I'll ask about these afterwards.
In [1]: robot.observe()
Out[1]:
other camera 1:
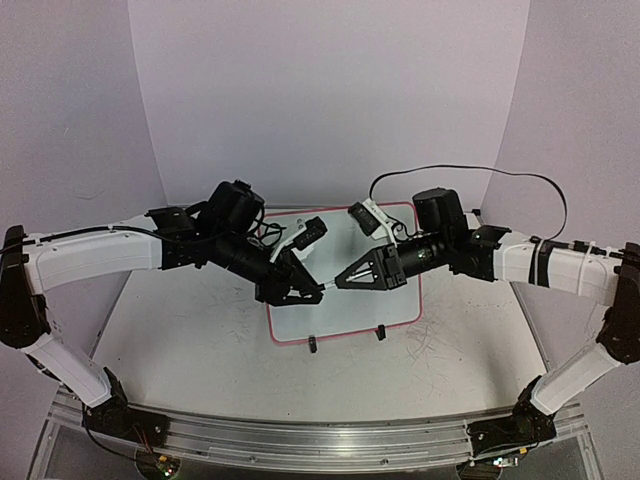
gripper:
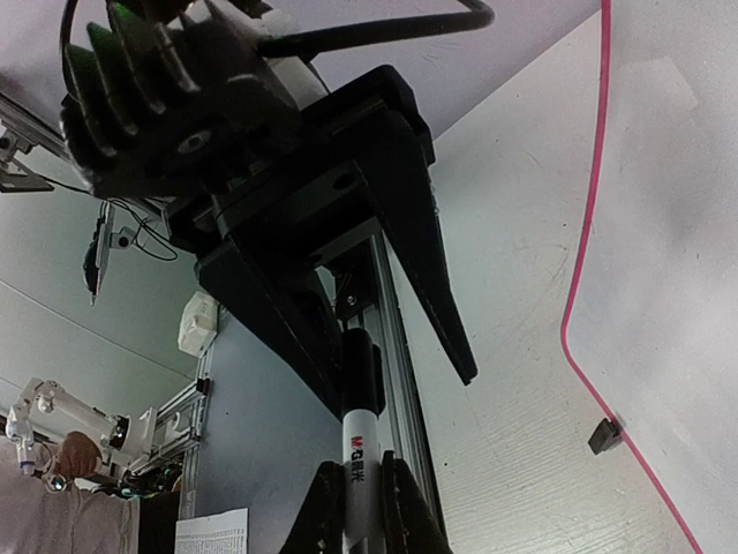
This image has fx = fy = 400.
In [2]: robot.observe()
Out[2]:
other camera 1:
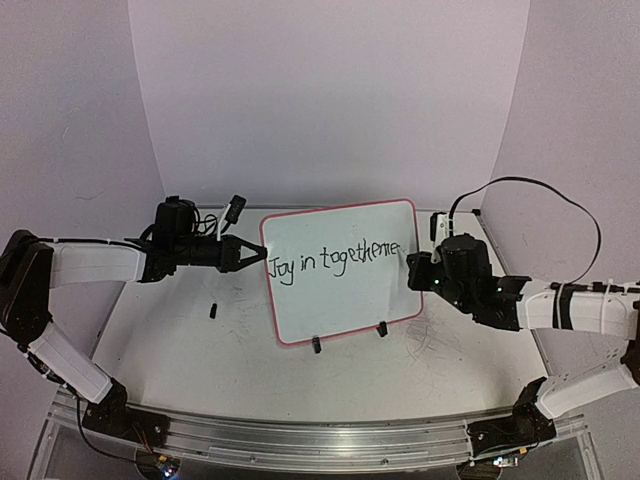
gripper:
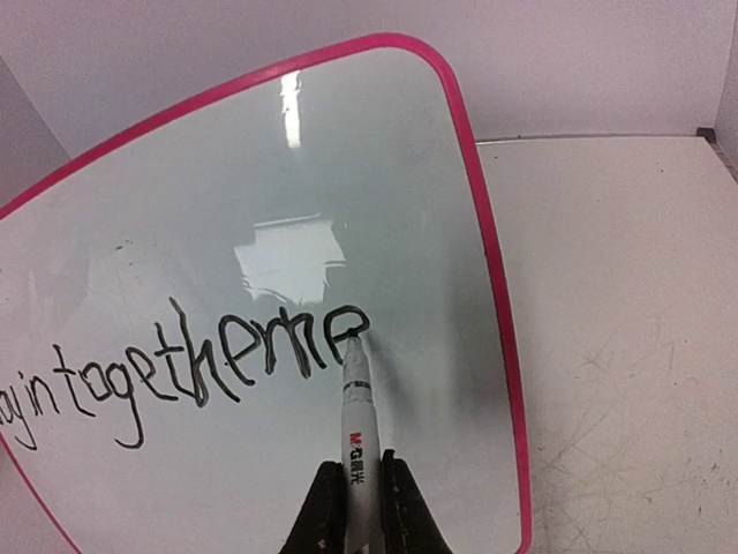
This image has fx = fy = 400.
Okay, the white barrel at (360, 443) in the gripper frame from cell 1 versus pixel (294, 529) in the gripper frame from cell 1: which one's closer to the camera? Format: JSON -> {"answer": "pixel (294, 529) in the gripper frame from cell 1"}
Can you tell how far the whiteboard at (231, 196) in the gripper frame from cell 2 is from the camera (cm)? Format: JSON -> {"answer_cm": 14.7}
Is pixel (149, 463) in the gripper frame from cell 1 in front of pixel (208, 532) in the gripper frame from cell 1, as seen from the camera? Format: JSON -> {"answer": false}
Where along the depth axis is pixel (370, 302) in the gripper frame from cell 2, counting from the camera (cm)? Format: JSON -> {"answer_cm": 15.2}
